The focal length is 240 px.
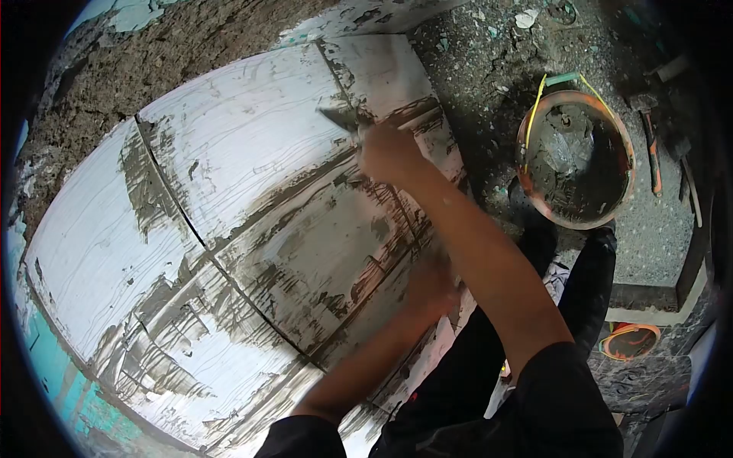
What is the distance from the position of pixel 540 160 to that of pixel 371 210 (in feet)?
1.522

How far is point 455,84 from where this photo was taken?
556 mm

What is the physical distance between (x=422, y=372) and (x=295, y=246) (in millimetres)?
566

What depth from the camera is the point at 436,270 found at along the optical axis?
357mm

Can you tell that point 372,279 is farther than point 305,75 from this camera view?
Yes

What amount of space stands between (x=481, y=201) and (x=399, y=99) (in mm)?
458

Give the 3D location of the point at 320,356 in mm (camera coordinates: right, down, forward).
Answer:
(-91, 239, 398)

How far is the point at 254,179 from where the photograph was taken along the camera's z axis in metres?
0.320

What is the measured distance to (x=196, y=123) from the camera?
9.61 inches

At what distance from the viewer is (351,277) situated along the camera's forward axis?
1.447 ft

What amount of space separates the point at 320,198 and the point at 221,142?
191 millimetres

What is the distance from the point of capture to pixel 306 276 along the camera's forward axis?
14.95 inches

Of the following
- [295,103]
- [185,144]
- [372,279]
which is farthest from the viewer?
[372,279]

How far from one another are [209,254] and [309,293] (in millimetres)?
179

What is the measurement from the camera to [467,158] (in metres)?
0.698

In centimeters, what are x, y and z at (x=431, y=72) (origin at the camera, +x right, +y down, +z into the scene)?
(18.9, -47.5, 56.5)

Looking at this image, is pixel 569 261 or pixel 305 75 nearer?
pixel 305 75

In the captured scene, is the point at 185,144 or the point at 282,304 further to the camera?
the point at 282,304

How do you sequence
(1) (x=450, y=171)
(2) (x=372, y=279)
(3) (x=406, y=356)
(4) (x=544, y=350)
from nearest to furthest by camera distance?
(4) (x=544, y=350)
(2) (x=372, y=279)
(3) (x=406, y=356)
(1) (x=450, y=171)

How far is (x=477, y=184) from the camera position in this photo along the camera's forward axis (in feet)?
2.377

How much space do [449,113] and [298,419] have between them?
805 mm

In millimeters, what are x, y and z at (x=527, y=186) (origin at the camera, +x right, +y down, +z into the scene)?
(344, -98, 416)

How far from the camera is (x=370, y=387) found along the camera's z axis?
0.290 m
